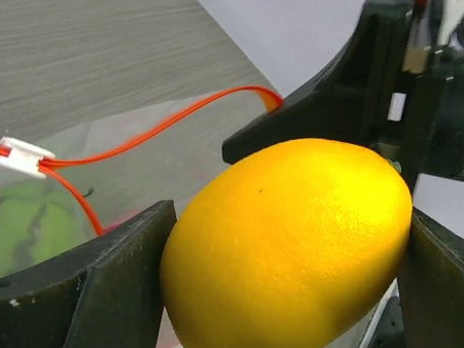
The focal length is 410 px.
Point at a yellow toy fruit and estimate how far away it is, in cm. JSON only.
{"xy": [284, 251], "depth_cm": 10.1}
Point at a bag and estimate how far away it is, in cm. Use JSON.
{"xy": [125, 162], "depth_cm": 45.5}
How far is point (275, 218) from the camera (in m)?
0.10
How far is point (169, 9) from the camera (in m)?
0.67
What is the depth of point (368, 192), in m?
0.11
